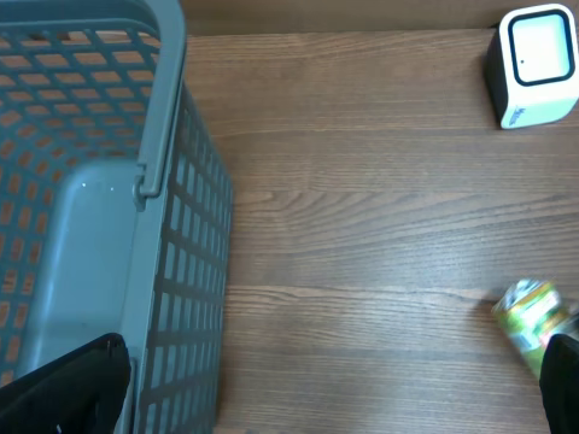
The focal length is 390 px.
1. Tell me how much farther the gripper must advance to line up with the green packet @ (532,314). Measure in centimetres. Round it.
23 cm ahead.
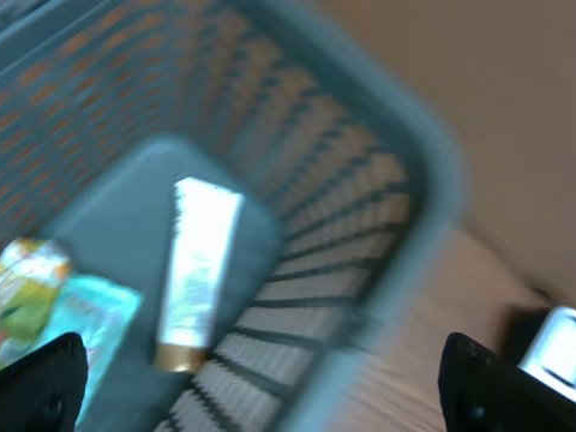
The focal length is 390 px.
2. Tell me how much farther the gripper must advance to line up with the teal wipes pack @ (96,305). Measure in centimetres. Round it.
26 cm ahead.
